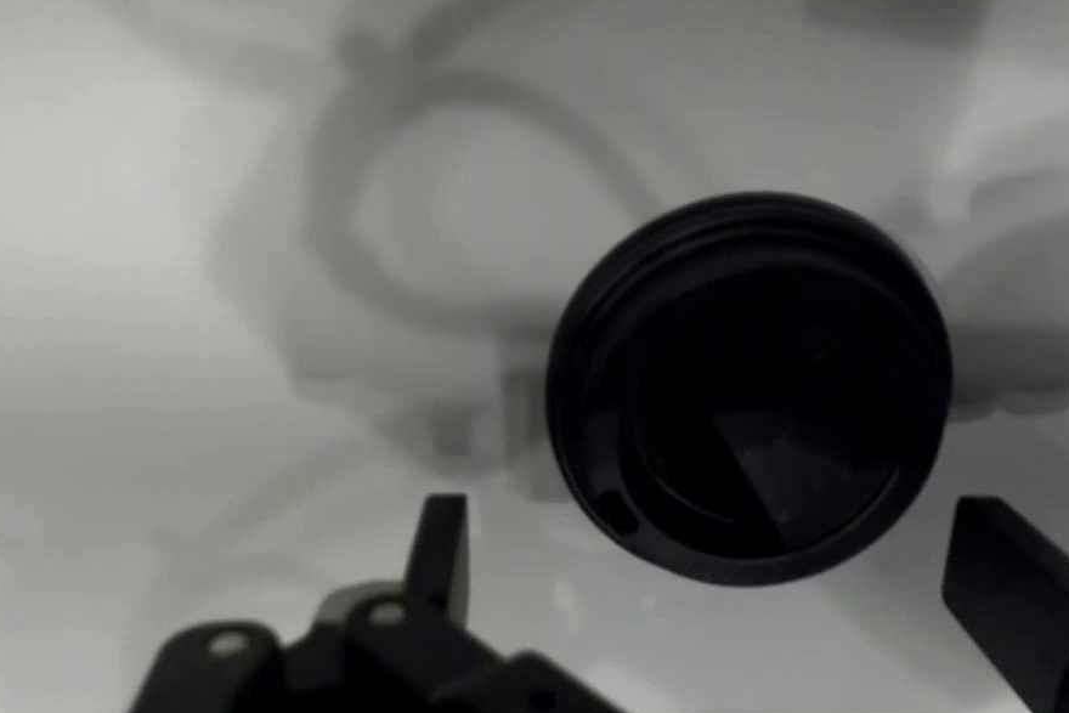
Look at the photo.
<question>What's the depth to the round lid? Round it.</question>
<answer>Looks like 15 cm.</answer>
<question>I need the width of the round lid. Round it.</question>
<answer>Approximately 7 cm.</answer>
